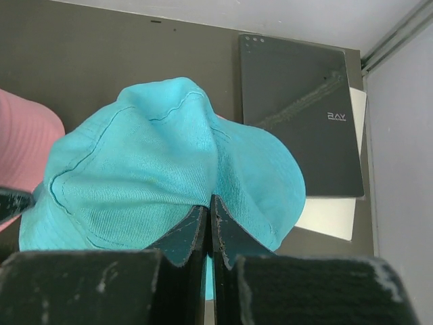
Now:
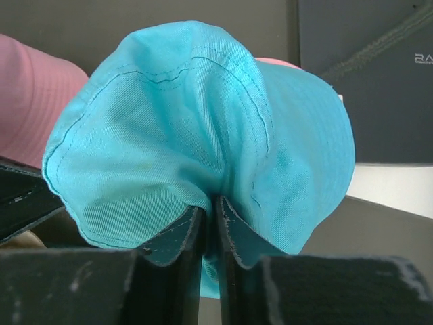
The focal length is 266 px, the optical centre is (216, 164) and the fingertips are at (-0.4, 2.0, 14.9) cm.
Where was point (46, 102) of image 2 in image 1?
[21, 142]
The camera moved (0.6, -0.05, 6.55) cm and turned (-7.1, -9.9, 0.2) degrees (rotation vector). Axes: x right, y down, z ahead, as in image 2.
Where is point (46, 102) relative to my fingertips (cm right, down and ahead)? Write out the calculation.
Same point in image 1: (21, 142)
Lens distortion: small
With the camera's turn undone = (21, 142) rotated by (7.1, 9.9, -0.2) degrees = (82, 113)
Shift in x = 82 - 46 = 36 px
Pixels from centre = 82 - 216 = -134 px
Depth = (focal length * move right - pixels from centre * move ahead) / shift = (266 * 0.6 - (-134) * 6.55) / 36 = (159.6 - (-877.7)) / 36 = 1037.3 / 36 = 28.8 cm
Right of the camera: about -18.6 cm
Down from the camera: about -6.8 cm
From the fingertips = (right, down, depth) - fingertips = (-18.6, -6.8, 28.8) - (-0.4, 2.0, 14.9) = (-18.2, -8.8, 13.9) cm
Would the fingertips close on that exact spot? no
